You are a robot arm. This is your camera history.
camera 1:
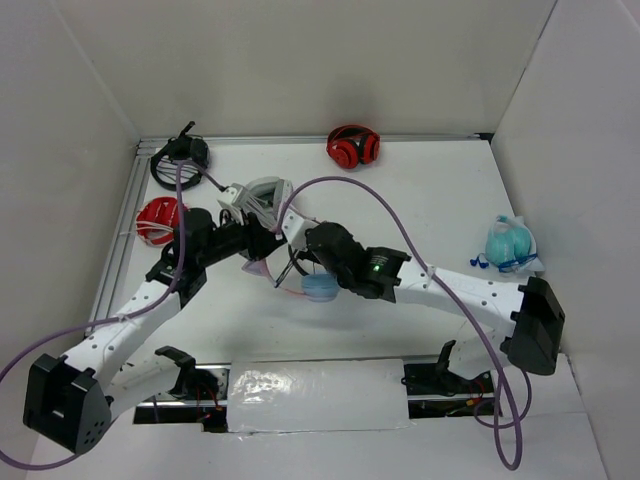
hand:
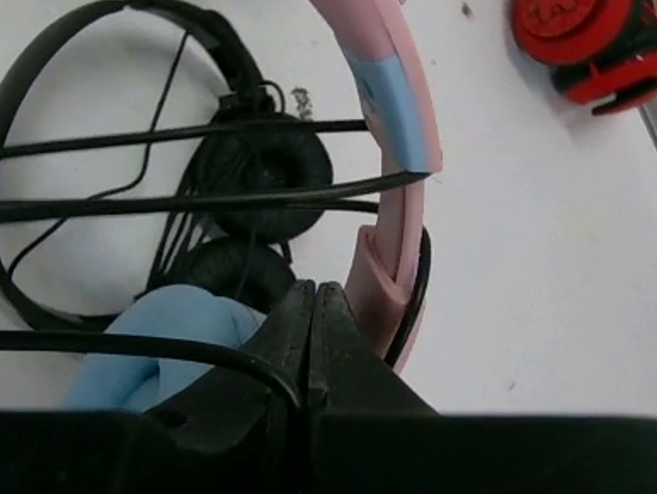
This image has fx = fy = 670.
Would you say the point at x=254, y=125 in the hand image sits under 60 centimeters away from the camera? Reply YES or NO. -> YES
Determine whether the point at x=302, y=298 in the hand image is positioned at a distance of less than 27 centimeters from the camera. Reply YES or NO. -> YES
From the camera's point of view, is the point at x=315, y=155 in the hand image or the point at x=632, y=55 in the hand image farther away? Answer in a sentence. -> Checking the point at x=632, y=55 in the hand image against the point at x=315, y=155 in the hand image, the farther from the camera turns out to be the point at x=632, y=55 in the hand image.
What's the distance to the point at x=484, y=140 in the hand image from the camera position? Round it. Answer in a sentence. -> The range from the camera to the point at x=484, y=140 in the hand image is 49 centimeters.
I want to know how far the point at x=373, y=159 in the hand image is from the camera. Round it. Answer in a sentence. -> In camera coordinates, the point at x=373, y=159 in the hand image has a depth of 42 centimeters.
